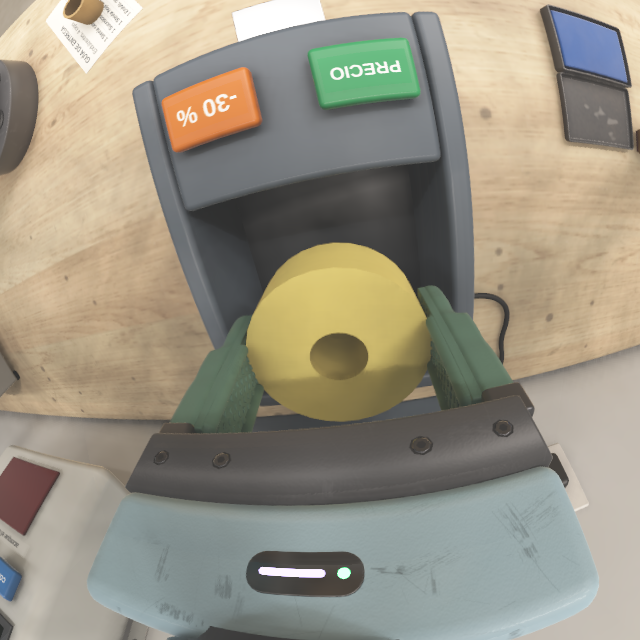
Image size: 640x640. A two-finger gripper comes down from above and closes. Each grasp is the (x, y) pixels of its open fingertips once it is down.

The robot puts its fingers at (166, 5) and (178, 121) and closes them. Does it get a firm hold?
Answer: No

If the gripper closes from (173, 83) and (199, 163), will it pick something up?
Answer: Yes

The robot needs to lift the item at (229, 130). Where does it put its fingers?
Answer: [[202, 65], [225, 160]]

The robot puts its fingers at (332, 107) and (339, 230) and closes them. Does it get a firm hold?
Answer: No

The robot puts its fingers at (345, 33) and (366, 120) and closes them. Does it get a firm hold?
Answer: Yes

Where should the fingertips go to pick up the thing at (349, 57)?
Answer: [[351, 26], [374, 126]]

